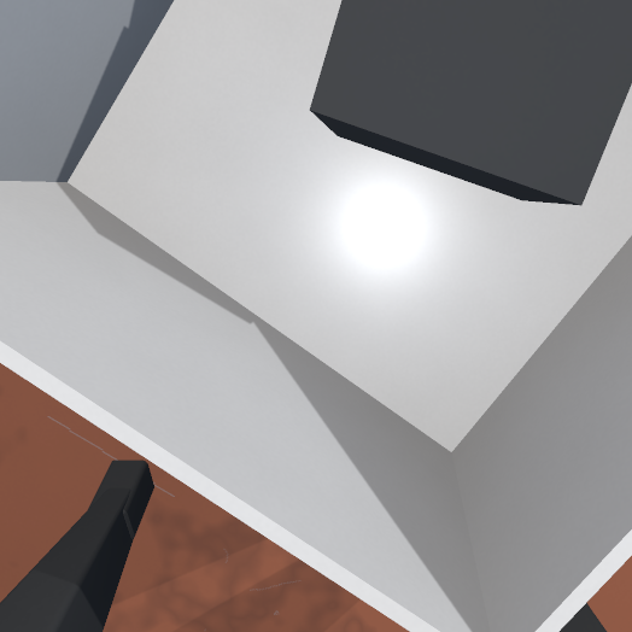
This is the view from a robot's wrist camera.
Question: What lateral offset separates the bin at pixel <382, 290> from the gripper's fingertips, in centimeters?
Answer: Right: 1.6 cm.

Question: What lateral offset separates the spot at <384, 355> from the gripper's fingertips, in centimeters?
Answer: Right: 1.6 cm.

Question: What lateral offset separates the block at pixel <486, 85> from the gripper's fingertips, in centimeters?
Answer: Right: 3.0 cm.

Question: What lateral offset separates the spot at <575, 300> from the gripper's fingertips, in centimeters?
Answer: Right: 5.9 cm.

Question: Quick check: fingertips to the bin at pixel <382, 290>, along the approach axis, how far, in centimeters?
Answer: 1.8 cm.

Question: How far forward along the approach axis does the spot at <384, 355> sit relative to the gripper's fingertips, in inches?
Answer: 0.5 in.

